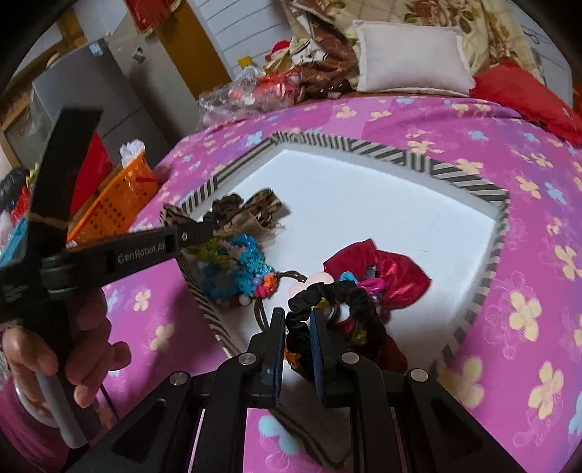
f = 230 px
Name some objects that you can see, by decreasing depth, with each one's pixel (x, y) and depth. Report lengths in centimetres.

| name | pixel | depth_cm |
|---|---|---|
| clear plastic bag | [252, 93] | 69.6 |
| orange plastic basket | [113, 212] | 40.8 |
| white tray | [337, 193] | 22.9 |
| brown fabric scrunchie | [256, 218] | 21.3 |
| blue beaded hair tie | [236, 266] | 19.6 |
| red satin bow | [406, 282] | 13.3 |
| pink hair tie | [372, 286] | 12.6 |

